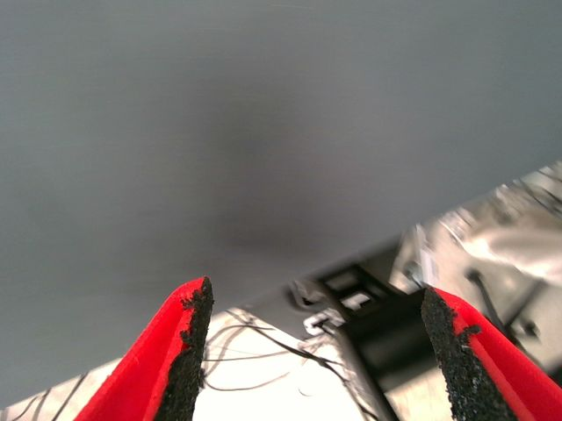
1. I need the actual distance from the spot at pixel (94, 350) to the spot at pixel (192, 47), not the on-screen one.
18.3 centimeters
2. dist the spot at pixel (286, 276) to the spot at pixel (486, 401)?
15.7 centimeters
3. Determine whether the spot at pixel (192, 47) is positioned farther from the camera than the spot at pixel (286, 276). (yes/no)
no
